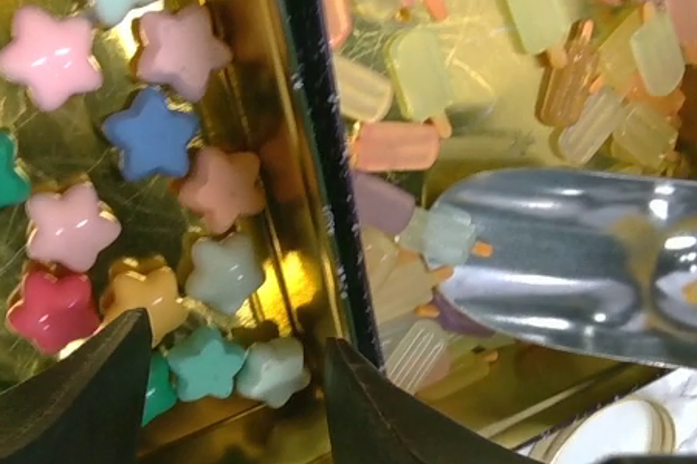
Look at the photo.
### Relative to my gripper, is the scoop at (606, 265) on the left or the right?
I'm going with right.

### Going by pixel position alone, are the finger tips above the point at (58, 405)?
Yes.

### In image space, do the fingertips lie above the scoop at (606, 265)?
No.

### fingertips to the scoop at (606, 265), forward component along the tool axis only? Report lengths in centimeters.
About 4.2 centimeters along the axis.

